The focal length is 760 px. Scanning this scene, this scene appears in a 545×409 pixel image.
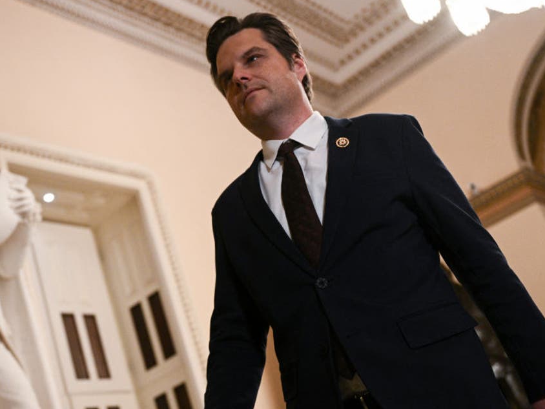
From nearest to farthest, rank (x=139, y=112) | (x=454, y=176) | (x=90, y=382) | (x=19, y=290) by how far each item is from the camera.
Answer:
(x=19, y=290), (x=90, y=382), (x=139, y=112), (x=454, y=176)

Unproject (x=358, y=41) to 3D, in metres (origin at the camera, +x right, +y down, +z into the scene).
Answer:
(0.89, -1.71, 8.03)

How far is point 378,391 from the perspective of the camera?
1248mm

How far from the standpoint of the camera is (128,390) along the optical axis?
16.7 ft

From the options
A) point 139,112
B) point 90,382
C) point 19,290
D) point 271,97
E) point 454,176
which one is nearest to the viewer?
point 271,97

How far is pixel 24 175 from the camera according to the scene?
4762 mm

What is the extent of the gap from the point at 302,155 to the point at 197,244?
4107 mm

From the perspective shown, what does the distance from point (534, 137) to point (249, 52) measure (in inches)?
260

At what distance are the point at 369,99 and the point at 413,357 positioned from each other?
23.6 feet

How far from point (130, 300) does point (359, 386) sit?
4.20 m

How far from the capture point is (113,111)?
223 inches

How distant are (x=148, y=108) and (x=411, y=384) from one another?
5.04 m

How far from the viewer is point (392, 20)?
782 cm

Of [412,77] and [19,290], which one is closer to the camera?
[19,290]

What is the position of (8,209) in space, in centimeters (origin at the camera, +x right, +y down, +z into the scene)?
(-124, 2, 354)

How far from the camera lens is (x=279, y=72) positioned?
1.69m

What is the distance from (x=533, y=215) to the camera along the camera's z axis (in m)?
6.97

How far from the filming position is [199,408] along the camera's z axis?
484 cm

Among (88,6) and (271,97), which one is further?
(88,6)

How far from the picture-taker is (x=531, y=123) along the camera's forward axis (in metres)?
7.55

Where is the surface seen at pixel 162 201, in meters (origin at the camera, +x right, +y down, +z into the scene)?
(-0.80, -0.02, 5.51)

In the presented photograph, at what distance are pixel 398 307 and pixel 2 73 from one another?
14.1ft

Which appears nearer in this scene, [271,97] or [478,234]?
[478,234]
